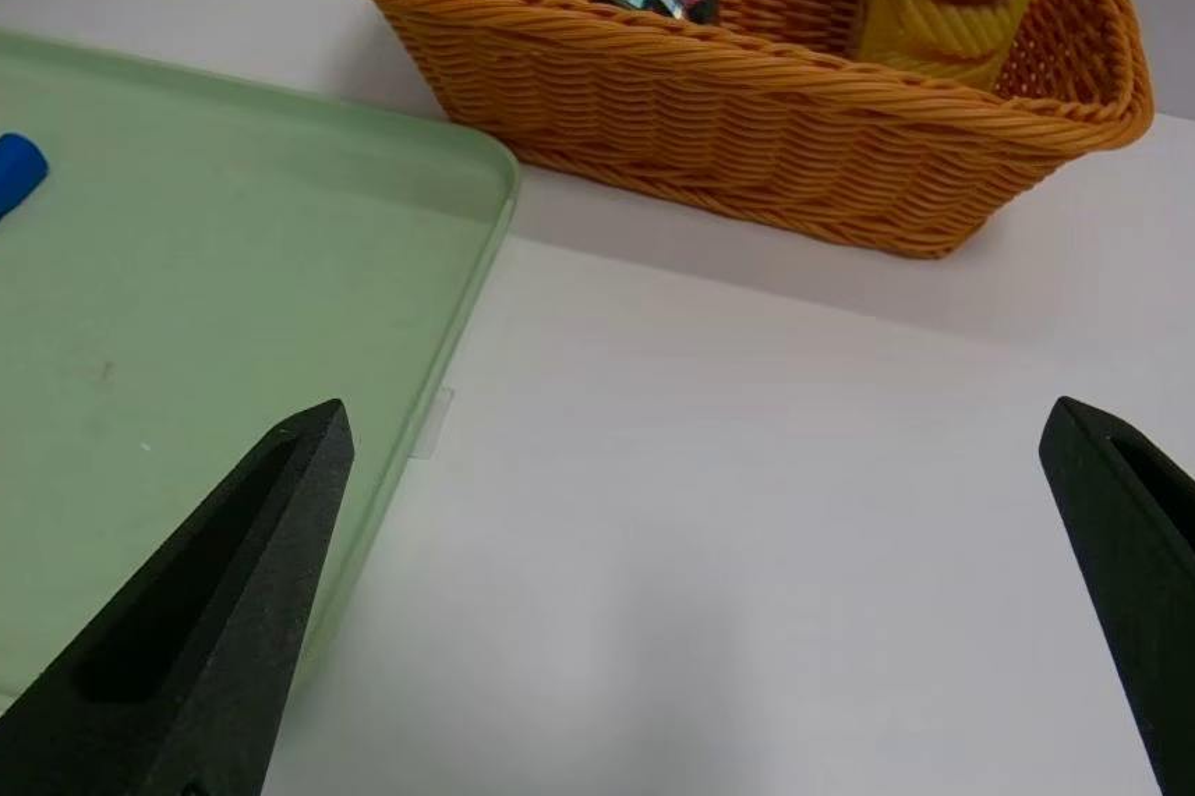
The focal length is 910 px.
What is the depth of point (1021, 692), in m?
0.27
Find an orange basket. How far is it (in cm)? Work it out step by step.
Position in the image: (722, 117)
Opposite edges: (445, 108), (1152, 108)
Size in pixels = 1152 − 445 = 707 px
True size ≈ 26.0 cm
Depth = focal length × true size / size in pixels = 910 × 26.0 / 707 = 33.5 cm
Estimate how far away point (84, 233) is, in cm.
33.1
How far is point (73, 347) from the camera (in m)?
0.30
